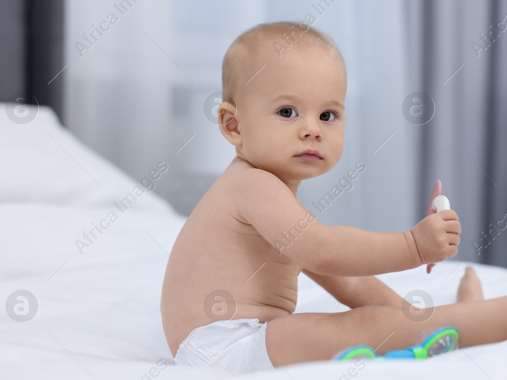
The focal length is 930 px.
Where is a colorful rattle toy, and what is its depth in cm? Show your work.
Position in the image: (414, 352)
Opposite edges: (336, 358), (458, 339)
Size in pixels = √((458 − 336)² + (358 − 339)²) = 123 px
True size ≈ 13.5 cm
Depth = focal length × true size ÷ size in pixels = 930 × 13.5 ÷ 123 = 102.1 cm
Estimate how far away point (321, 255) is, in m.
1.041
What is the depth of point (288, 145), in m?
1.122
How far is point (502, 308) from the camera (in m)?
1.057
